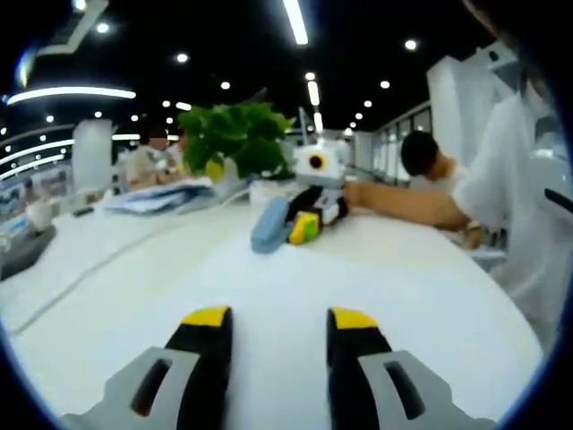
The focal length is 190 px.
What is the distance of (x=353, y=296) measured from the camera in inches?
5.50

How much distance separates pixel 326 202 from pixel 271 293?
0.17 meters

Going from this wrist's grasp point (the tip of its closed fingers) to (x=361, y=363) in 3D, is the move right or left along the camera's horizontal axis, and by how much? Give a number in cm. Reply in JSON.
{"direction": "right", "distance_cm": 3.1}

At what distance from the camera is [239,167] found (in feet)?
1.38

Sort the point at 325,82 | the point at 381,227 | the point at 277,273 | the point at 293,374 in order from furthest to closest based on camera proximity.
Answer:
the point at 325,82
the point at 381,227
the point at 277,273
the point at 293,374

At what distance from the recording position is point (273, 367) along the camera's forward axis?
0.262 feet

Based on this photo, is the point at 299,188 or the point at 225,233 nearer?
the point at 225,233

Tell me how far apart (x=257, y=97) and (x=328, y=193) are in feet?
5.48

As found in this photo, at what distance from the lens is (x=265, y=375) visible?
0.244 ft

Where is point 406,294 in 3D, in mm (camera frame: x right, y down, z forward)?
(104, 63, 133)

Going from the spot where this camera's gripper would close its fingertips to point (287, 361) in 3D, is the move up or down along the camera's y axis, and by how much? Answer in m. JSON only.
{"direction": "down", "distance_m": 0.026}

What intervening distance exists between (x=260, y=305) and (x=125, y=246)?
0.725 ft

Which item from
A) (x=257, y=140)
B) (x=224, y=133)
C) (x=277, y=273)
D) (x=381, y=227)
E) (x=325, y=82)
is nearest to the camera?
(x=277, y=273)

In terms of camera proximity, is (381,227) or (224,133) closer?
(381,227)

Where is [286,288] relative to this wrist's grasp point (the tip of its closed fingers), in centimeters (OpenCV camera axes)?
(0.2, 0.4, 2.8)

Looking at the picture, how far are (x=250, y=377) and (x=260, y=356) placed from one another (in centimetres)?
1.6

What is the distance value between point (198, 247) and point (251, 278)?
0.10 m

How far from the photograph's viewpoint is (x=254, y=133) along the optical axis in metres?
0.41

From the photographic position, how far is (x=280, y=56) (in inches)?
97.28

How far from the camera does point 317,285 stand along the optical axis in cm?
15.6

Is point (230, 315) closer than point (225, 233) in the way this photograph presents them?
Yes

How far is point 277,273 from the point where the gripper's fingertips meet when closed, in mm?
49

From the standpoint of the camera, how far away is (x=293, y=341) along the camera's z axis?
0.10 m

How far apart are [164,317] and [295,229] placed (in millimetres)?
171

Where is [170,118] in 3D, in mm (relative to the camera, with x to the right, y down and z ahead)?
(-3221, -2849, 4019)

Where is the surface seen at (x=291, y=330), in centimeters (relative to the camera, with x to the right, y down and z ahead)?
(0.3, 6.9, 10.8)

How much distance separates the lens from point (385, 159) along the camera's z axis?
492.6 cm
